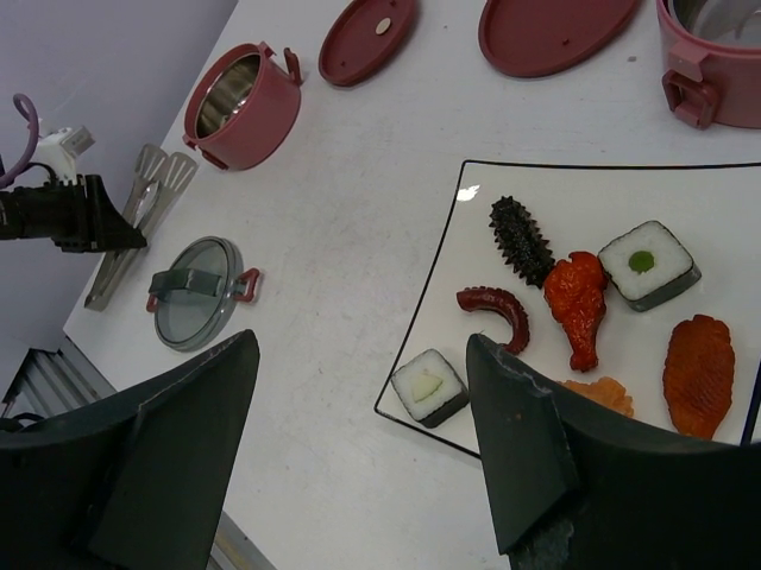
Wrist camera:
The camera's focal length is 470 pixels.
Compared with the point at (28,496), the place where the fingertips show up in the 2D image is higher.
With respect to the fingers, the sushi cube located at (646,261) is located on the right.
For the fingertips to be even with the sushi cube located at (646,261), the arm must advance 105 mm.
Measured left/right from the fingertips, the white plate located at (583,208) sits 152 mm right.
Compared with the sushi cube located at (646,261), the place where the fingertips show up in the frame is lower.
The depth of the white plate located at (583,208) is 336 mm.
